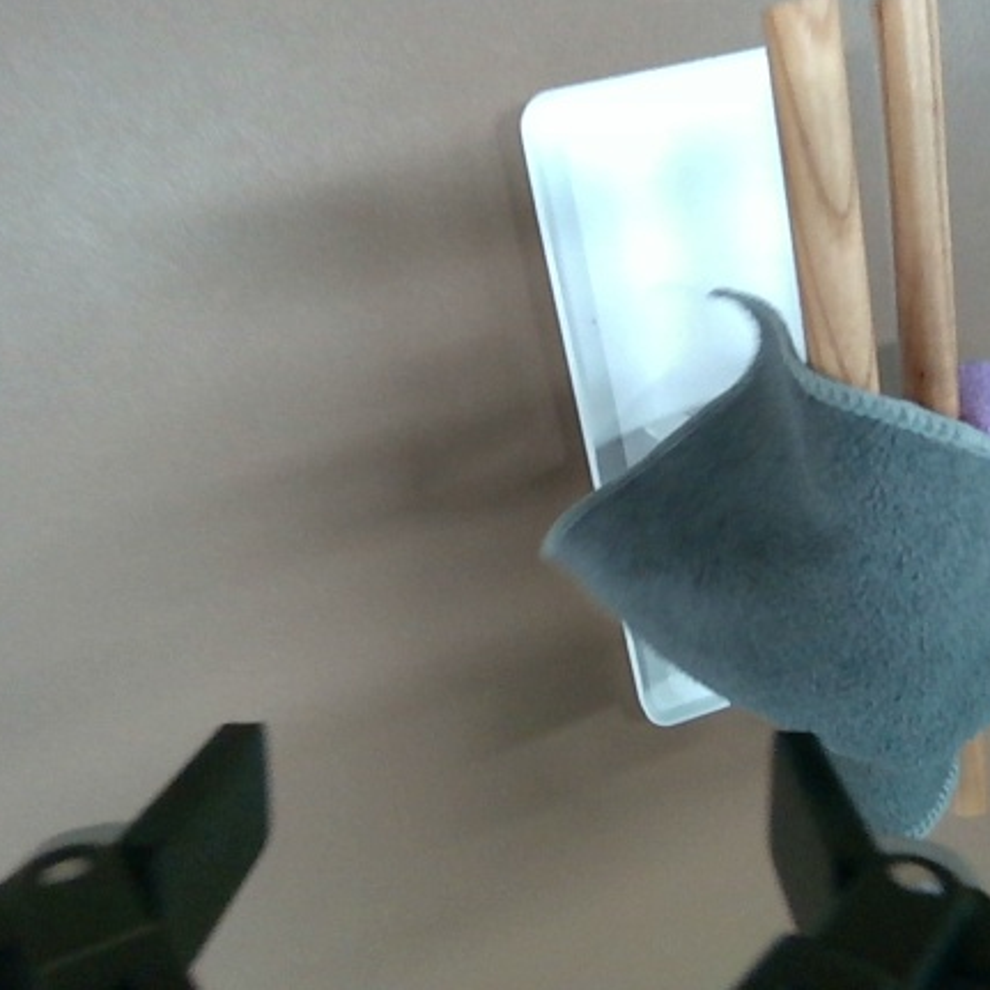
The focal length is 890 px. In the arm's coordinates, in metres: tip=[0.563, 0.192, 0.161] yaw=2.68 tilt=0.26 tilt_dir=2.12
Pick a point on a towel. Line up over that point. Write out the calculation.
Towel: pixel (848, 575)
Going straight down, the gripper lands at: (448, 518)
Error right in the image ≈ 0.084 m
Error up in the image ≈ 0.020 m (measured parallel to the ground, though from here the point appears below the landing spot)
Image right, in the arm's axes = (cos(yaw), sin(yaw)) = (cos(2.68), sin(2.68)) = (-0.895, 0.445)
Image up, in the arm's axes = (-sin(yaw), cos(yaw)) = (-0.445, -0.895)
Move = error right × image right + error up × image up = 0.084 × (-0.895, 0.445) + 0.020 × (-0.445, -0.895) = (-0.084, 0.019) m
Target = tip + move = (0.563, 0.192) + (-0.084, 0.019) = (0.479, 0.211) m
Distance to move = √((-0.084)² + 0.019²) = 0.086 m
Lined up before moving (within 0.02 m)? 0.086 ≥ 0.02, so no
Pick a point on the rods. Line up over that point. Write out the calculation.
Rods: pixel (825, 164)
Going straight down, the gripper lands at: (448, 518)
Error right in the image ≈ 0.072 m
Error up in the image ≈ 0.113 m
Image right, in the arm's axes = (cos(yaw), sin(yaw)) = (cos(2.68), sin(2.68)) = (-0.895, 0.445)
Image up, in the arm's axes = (-sin(yaw), cos(yaw)) = (-0.445, -0.895)
Move = error right × image right + error up × image up = 0.072 × (-0.895, 0.445) + 0.113 × (-0.445, -0.895) = (-0.115, -0.069) m
Target = tip + move = (0.563, 0.192) + (-0.115, -0.069) = (0.448, 0.123) m
Distance to move = √((-0.115)² + (-0.069)²) = 0.134 m
Lined up before moving (within 0.02 m)? 0.134 ≥ 0.02, so no
